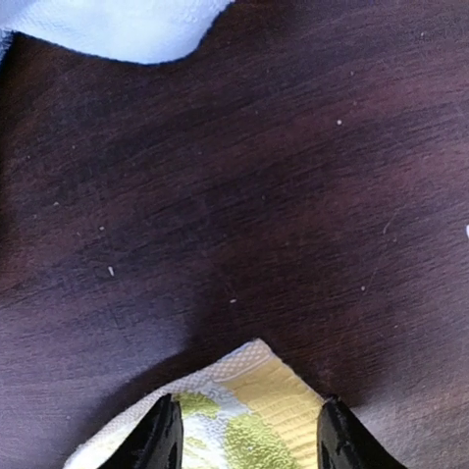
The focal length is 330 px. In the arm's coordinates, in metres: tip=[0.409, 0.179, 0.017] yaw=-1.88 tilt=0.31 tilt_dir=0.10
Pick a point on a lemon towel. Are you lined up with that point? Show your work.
Lemon towel: pixel (250, 414)
Where the gripper would land: (249, 406)
Gap right in the picture: about 0.000 m
Gap up in the picture: about -0.003 m
Picture right, in the arm's axes = (cos(yaw), sin(yaw)) = (cos(-1.88), sin(-1.88)) = (-0.304, -0.953)
Picture up, in the arm's axes = (-sin(yaw), cos(yaw)) = (0.953, -0.304)
Move = gap right * picture right + gap up * picture up = 0.000 * (-0.304, -0.953) + (-0.003) * (0.953, -0.304) = (-0.003, 0.001) m
Target = tip + move = (0.409, 0.179) + (-0.003, 0.001) = (0.406, 0.180) m
Distance to move = sqrt((-0.003)^2 + 0.001^2) = 0.003 m
Lined up (within 0.02 m)? 0.003 < 0.02, so yes
